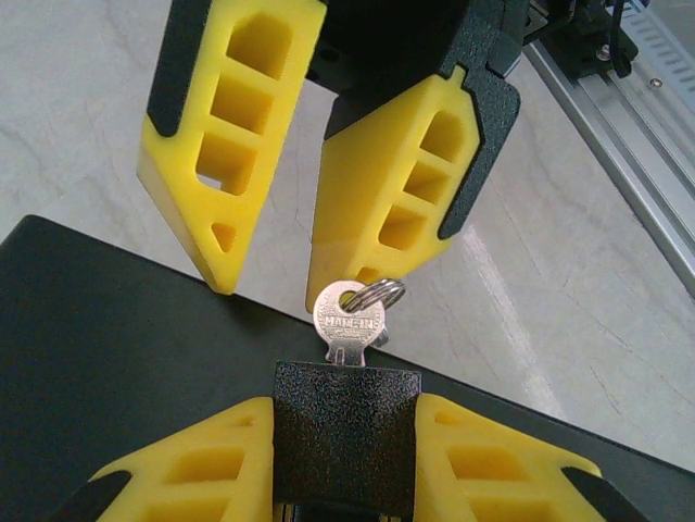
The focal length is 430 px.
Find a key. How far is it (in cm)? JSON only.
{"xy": [349, 334], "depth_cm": 9.7}
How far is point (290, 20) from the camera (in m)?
0.079
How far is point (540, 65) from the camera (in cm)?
38.4
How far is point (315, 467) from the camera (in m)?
0.081
